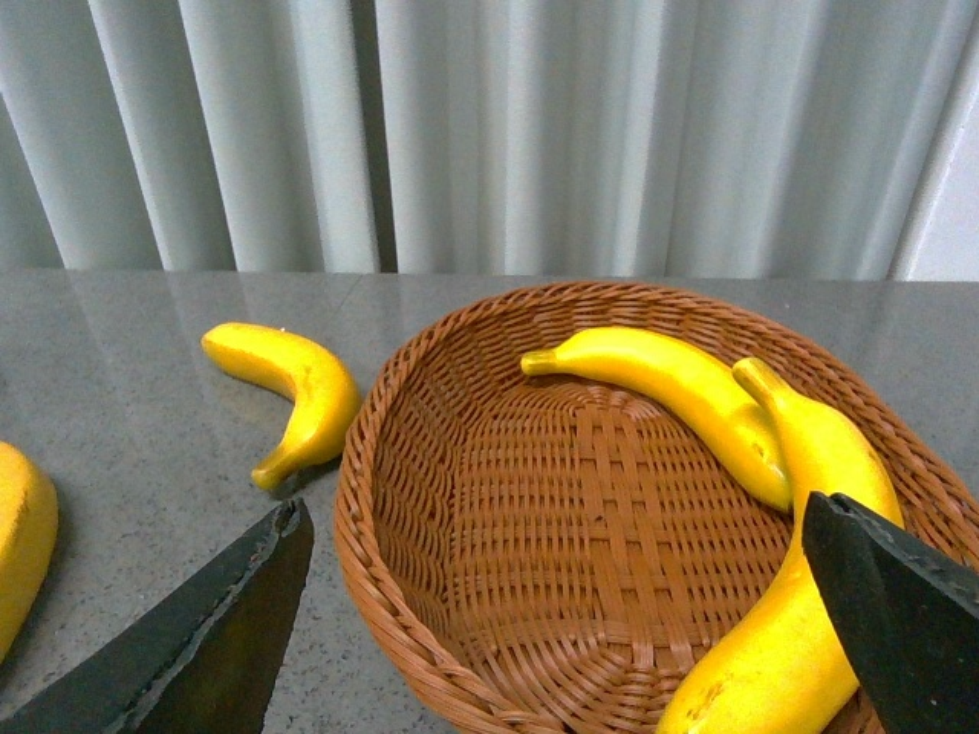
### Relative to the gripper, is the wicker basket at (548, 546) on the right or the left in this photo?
right

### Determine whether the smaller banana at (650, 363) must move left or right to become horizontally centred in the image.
left

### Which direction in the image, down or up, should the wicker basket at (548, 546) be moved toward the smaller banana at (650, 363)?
up

